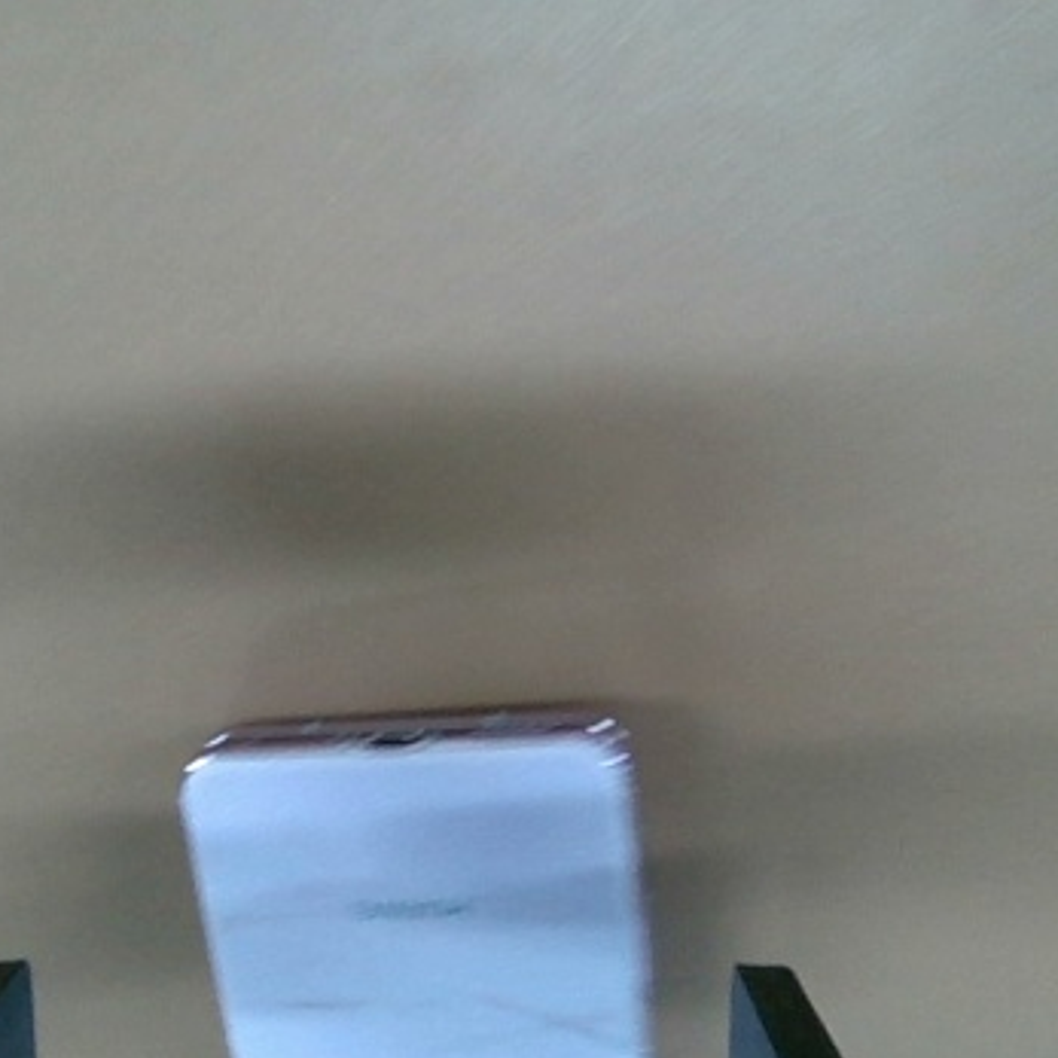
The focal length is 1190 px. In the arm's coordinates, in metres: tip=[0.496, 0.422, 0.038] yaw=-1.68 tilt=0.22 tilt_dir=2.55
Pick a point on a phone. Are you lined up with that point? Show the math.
Phone: at (425, 946)
Spot straight below the gripper: (402, 916)
Offset right in the image ≈ 0.003 m
Offset up in the image ≈ -0.006 m
Image right, in the arm's axes = (cos(yaw), sin(yaw)) = (cos(-1.68), sin(-1.68)) = (-0.109, -0.994)
Image up, in the arm's axes = (-sin(yaw), cos(yaw)) = (0.994, -0.109)
Move = offset right × image right + offset up × image up = 0.003 × (-0.109, -0.994) + (-0.006) × (0.994, -0.109) = (-0.006, -0.002) m
Goal = tip + move = (0.496, 0.422) + (-0.006, -0.002) = (0.490, 0.420) m
Length of the move = √((-0.006)² + (-0.002)²) = 0.006 m
Lined up (within 0.02 m)? 0.006 < 0.02, so yes
